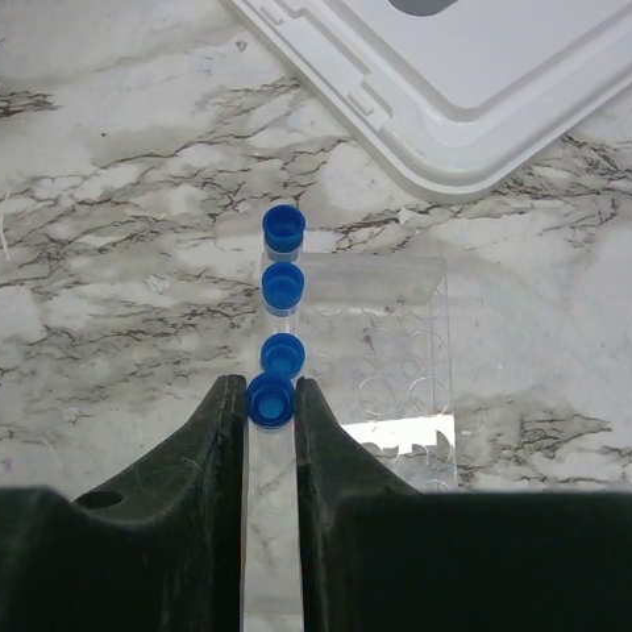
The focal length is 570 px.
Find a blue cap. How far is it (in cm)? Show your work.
Pixel: (271, 387)
Endpoints: (270, 374), (270, 428)
Apparent span = 428 - 374 = 54 px
Physical span: about 1.4 cm
Distance from the camera = focal length * physical span / apparent span = 570 * 1.4 / 54 = 14.8 cm
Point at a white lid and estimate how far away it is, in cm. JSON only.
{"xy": [458, 84], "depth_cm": 28.4}
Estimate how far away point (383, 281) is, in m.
0.265
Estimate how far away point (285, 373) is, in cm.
16.2
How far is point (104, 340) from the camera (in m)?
0.254
